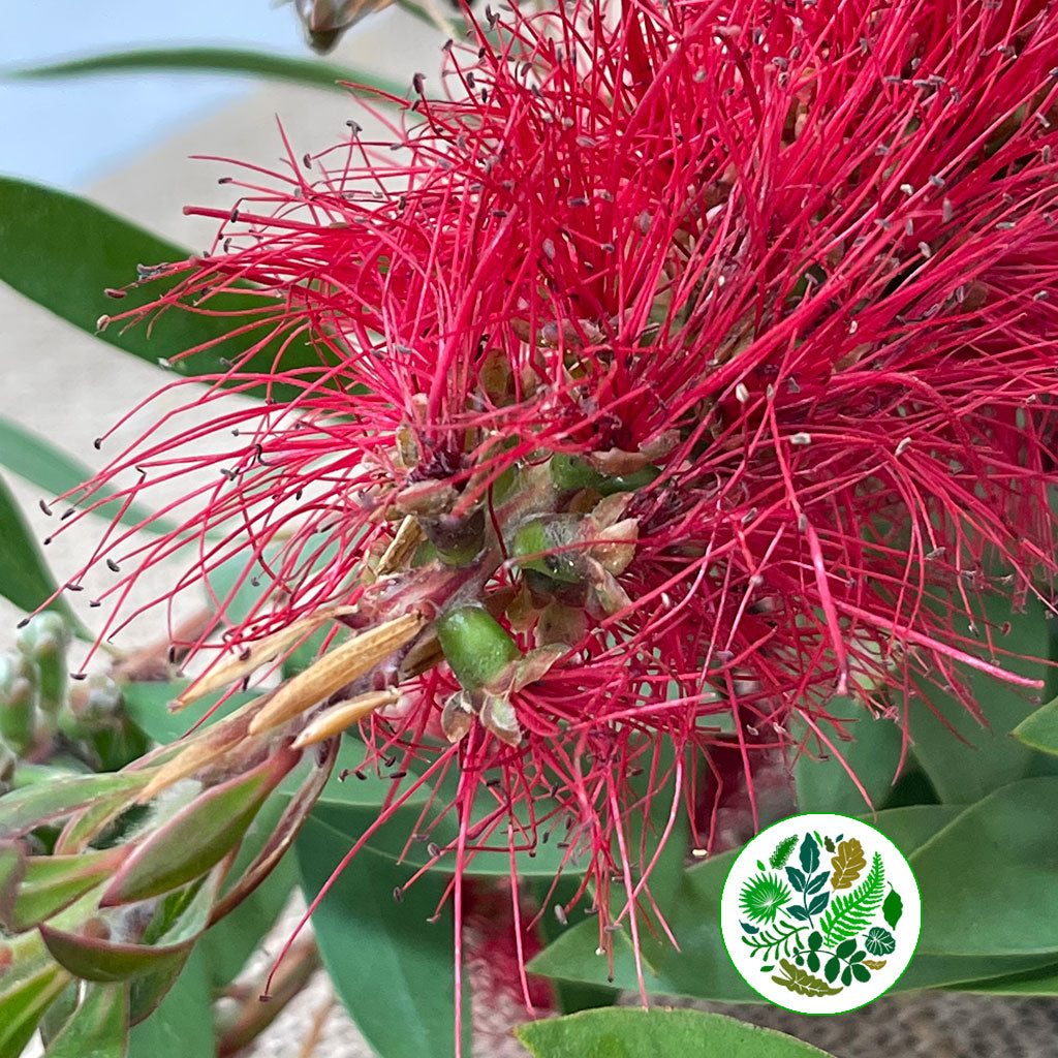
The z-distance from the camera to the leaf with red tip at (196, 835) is 0.12 meters.
